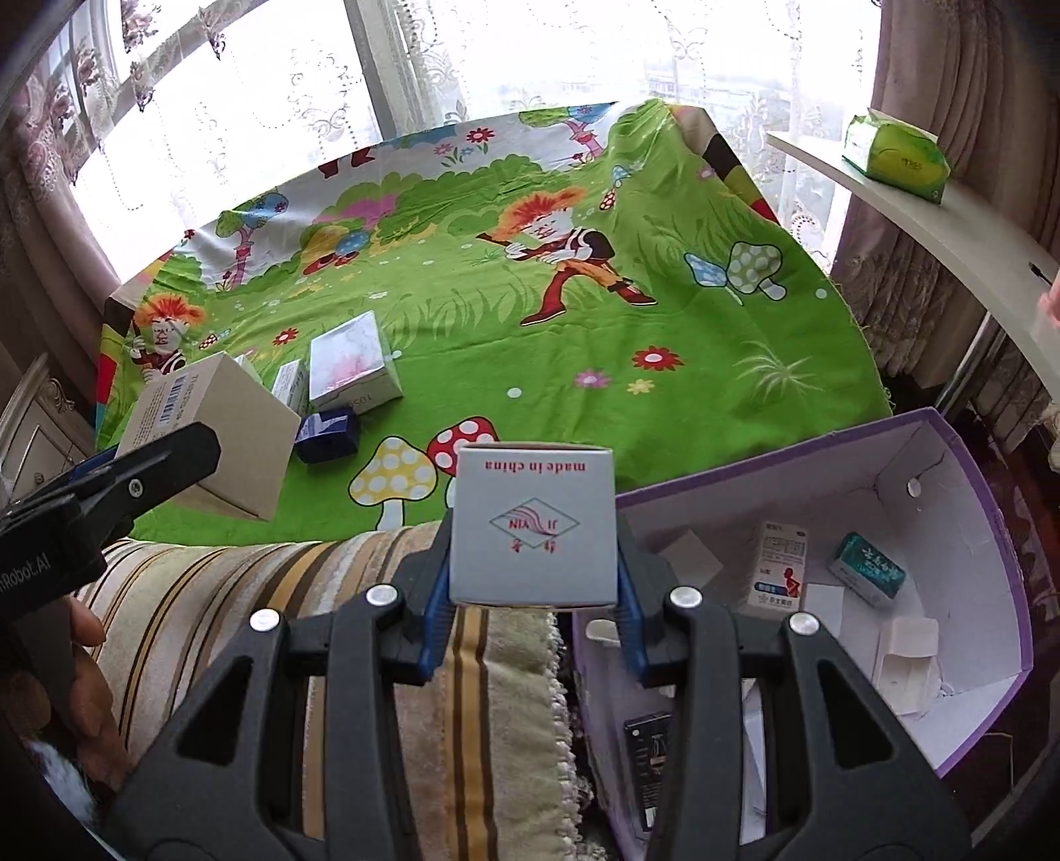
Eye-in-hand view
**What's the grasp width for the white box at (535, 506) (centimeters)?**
3.9

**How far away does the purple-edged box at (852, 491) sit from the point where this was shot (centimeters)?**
28.9

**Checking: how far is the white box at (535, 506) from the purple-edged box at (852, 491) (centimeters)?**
35.3

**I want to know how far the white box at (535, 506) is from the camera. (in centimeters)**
9.7

